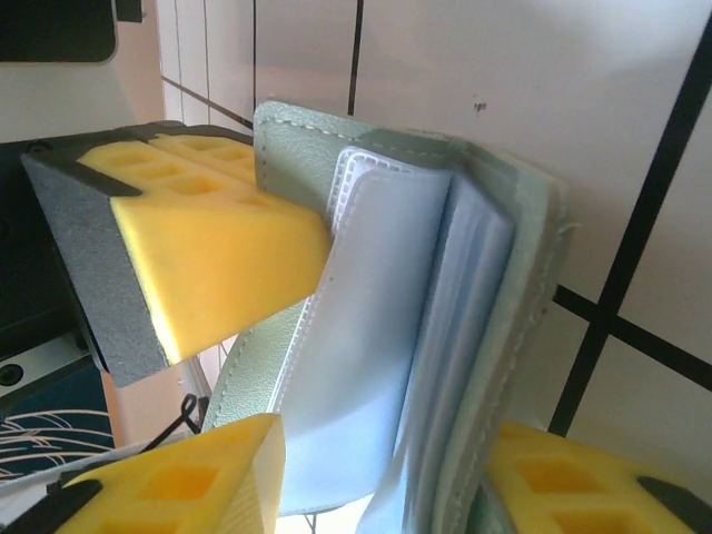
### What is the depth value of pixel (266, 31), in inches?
7.8 in

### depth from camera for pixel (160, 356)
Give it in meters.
0.089 m

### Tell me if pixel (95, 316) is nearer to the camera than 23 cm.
yes

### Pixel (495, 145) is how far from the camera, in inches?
3.8 in

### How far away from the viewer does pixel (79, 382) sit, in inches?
25.6 in

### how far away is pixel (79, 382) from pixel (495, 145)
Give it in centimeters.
73.3 cm

